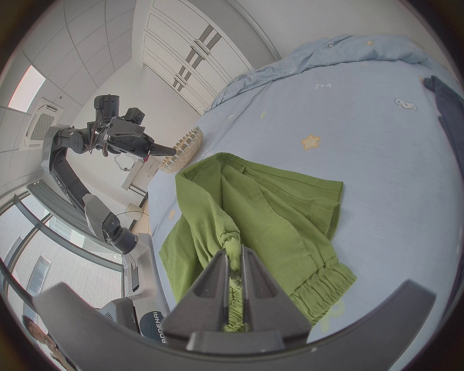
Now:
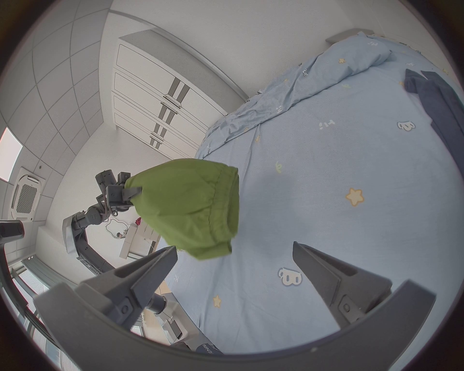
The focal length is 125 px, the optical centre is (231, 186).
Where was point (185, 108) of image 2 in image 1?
[213, 55]
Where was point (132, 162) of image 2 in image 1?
[151, 101]
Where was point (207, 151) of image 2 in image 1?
[220, 99]
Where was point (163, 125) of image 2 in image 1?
[189, 69]
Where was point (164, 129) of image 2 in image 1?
[189, 72]
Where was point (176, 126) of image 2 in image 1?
[201, 72]
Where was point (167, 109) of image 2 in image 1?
[196, 54]
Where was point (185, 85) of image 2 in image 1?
[217, 33]
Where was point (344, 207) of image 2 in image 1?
[295, 148]
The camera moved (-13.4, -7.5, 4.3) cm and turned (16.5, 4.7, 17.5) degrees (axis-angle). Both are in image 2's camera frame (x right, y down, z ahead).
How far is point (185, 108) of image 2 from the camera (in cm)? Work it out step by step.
Match in image 1: (213, 55)
Lens distortion: too large to triangulate
Estimated depth ≈ 123.2 cm
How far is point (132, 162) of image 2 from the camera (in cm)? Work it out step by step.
Match in image 1: (151, 101)
Lens distortion: too large to triangulate
Estimated depth ≈ 224.2 cm
